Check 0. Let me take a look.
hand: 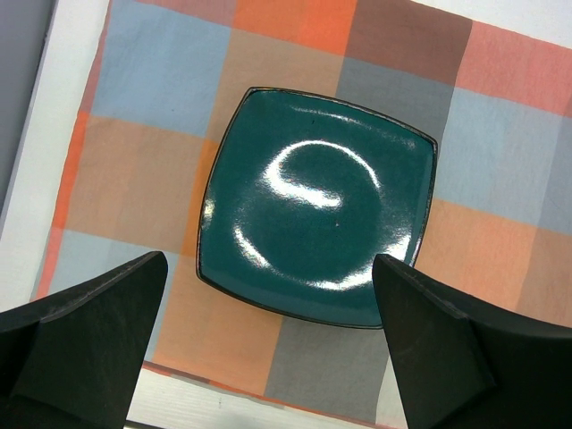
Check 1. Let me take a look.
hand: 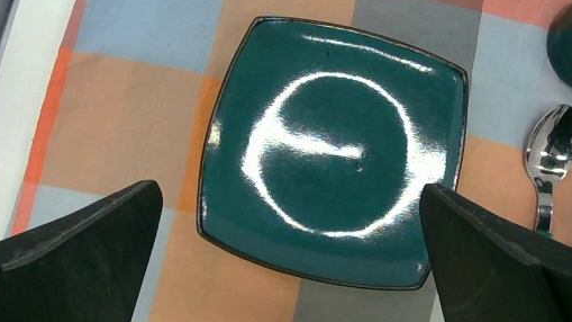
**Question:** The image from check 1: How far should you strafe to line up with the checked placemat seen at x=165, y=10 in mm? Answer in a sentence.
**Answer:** The arm's lateral step to align the jaws with the checked placemat seen at x=165, y=10 is 106 millimetres left.

